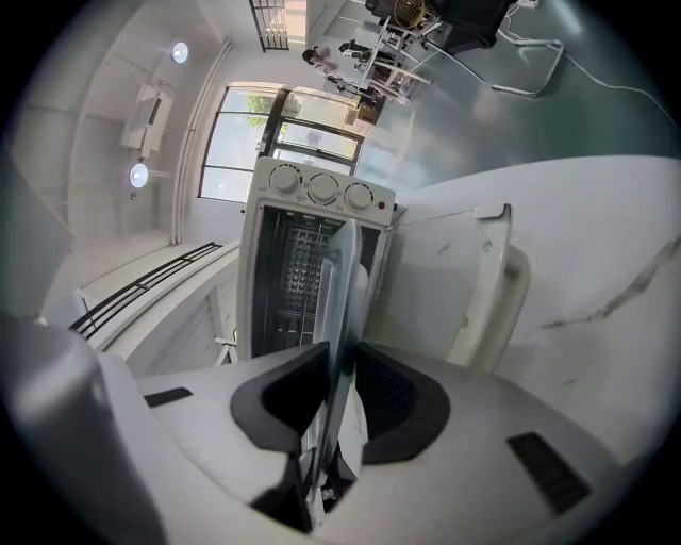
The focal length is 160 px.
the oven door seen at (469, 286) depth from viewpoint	0.14 m.
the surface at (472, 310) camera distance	0.13 m.
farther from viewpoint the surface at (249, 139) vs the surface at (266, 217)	The surface at (249, 139).
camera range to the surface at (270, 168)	0.22 m.
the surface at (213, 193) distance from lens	3.42 m.
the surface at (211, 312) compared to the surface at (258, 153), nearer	The surface at (211, 312).
